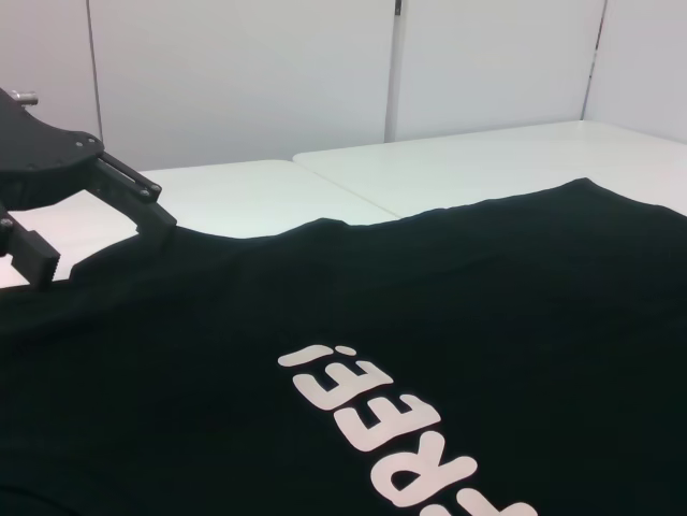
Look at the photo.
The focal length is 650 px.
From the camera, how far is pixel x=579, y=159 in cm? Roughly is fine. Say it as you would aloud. Ninety-one centimetres
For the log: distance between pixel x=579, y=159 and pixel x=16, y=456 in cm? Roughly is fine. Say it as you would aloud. Eighty centimetres
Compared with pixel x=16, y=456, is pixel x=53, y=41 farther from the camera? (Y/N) Y
